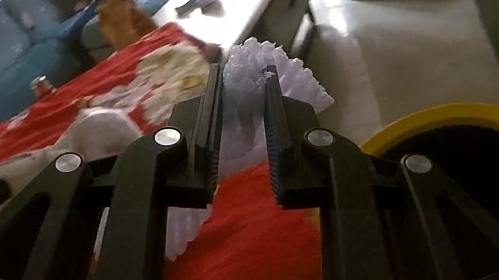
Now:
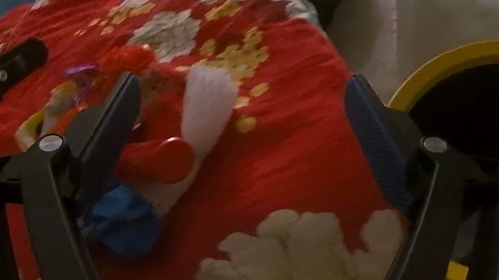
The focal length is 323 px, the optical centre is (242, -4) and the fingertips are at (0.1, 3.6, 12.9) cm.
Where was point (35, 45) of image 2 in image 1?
out of view
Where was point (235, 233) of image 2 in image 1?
out of view
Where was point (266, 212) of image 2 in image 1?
out of view
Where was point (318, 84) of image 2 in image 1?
[251, 191]
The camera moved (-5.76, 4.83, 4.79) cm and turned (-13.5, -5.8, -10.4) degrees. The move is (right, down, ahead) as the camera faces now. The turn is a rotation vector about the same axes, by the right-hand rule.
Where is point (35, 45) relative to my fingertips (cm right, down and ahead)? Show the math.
Same point in image 1: out of view, so can't triangulate
Estimated depth ≈ 16.2 cm
Right of the camera ≈ -12.3 cm
Down from the camera ≈ 3.0 cm
From the fingertips = (right, down, depth) − fingertips = (-12.3, 3.0, 16.2) − (0.1, 3.6, 12.9) = (-12.4, -0.6, 3.3) cm
If I closed now, would that point be between the fingertips? no
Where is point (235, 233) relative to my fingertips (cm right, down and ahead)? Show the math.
Same point in image 1: out of view, so can't triangulate
Estimated depth ≈ 16.4 cm
Right of the camera ≈ -0.5 cm
Down from the camera ≈ 15.1 cm
From the fingertips = (right, down, depth) − fingertips = (-0.5, 15.1, 16.4) − (0.1, 3.6, 12.9) = (-0.6, 11.5, 3.5) cm
If I closed now, would that point be between the fingertips? no
